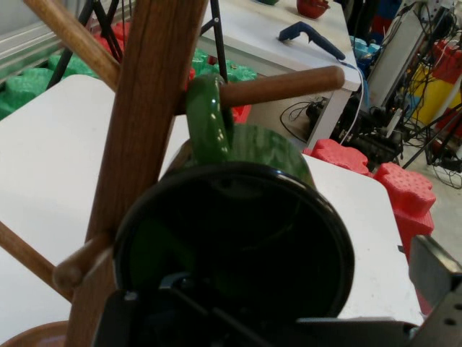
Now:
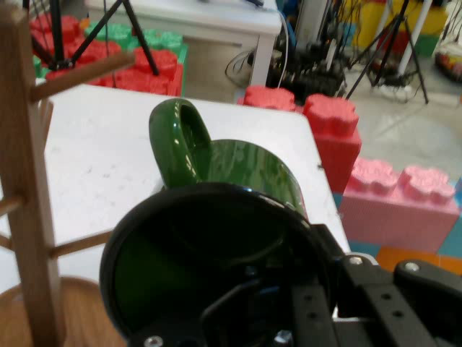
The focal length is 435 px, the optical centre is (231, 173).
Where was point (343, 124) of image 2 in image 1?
[417, 202]
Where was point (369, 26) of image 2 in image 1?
[432, 102]
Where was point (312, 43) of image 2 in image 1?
[376, 107]
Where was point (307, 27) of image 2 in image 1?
[374, 90]
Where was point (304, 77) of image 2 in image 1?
[361, 140]
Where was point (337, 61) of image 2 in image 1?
[398, 131]
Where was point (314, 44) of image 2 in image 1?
[378, 109]
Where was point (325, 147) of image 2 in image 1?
hidden
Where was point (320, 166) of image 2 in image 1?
[401, 248]
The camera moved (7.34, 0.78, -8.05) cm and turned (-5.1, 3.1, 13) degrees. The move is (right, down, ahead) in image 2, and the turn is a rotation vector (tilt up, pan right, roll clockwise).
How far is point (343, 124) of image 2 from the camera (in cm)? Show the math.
Match in image 1: (417, 202)
Lens distortion: small
Without the rotation = (417, 202) rotated by (5.1, -3.1, -13) degrees = (388, 124)
Parallax in x = 388 − 343 = 45 px
Pixels from centre = 388 − 231 = 157 px
Depth = (focal length × move right − pixels from centre × move ahead) / parallax = (435 × 7.34 − 157 × (-8.05)) / 45 = (3192.9 − (-1263.85)) / 45 = 4456.75 / 45 = 99.0 cm
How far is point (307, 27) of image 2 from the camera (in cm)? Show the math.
Match in image 1: (374, 90)
Lens distortion: small
Without the rotation = (374, 90) rotated by (5.1, -3.1, -13) degrees = (325, 23)
Parallax in x = 325 − 307 = 18 px
Pixels from centre = 325 − 231 = 94 px
Depth = (focal length × move right − pixels from centre × move ahead) / parallax = (435 × 7.34 − 94 × (-8.05)) / 18 = (3192.9 − (-756.7)) / 18 = 3949.6 / 18 = 219.4 cm
